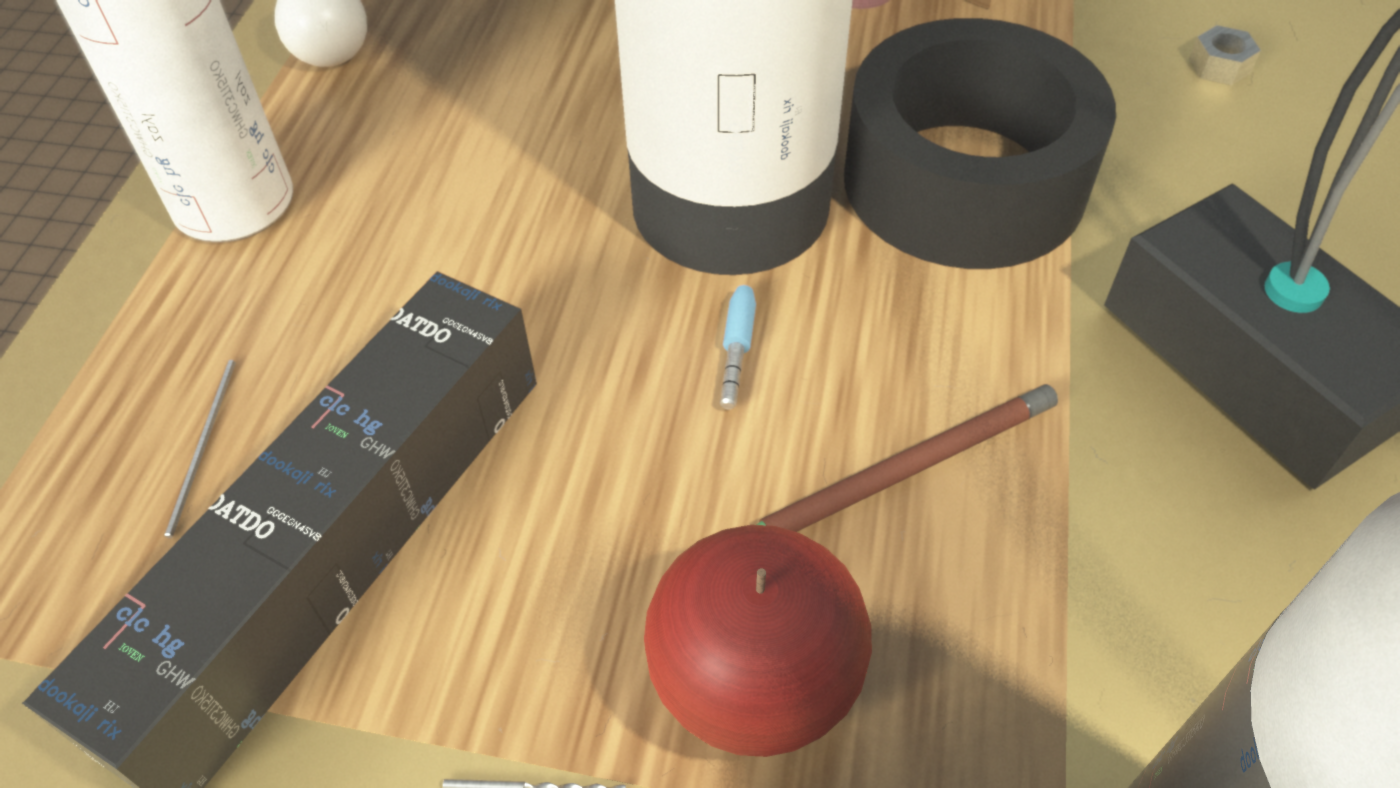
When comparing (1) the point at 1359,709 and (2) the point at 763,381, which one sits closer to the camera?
(1) the point at 1359,709

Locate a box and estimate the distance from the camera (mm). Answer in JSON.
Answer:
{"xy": [291, 544], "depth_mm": 355}

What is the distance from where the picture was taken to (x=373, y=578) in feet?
1.300

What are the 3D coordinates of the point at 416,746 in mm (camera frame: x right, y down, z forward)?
(-90, 112, 363)

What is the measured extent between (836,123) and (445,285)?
16.6cm

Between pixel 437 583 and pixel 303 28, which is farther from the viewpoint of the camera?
pixel 303 28

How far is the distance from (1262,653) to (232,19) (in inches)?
73.26

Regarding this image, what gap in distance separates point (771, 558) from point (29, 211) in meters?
1.517

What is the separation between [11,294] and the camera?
1.423 m

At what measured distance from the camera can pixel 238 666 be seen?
34.6 cm

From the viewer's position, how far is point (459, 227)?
1.648ft

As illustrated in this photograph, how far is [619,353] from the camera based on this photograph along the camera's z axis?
1.504 ft

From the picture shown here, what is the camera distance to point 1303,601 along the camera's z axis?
20.3 cm

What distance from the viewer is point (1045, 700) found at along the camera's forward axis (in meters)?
0.369

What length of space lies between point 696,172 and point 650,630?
0.186m

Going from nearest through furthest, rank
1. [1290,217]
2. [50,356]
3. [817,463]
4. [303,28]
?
[817,463] → [50,356] → [1290,217] → [303,28]

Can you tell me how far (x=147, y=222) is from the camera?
507mm

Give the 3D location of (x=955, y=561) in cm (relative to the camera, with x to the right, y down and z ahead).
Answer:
(8.9, 5.9, 40.0)
